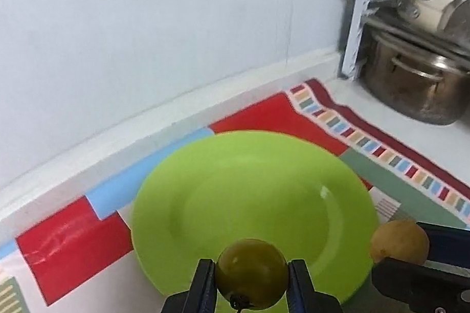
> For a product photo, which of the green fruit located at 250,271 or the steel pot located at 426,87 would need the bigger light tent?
the steel pot
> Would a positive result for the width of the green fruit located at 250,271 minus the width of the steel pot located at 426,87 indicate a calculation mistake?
yes
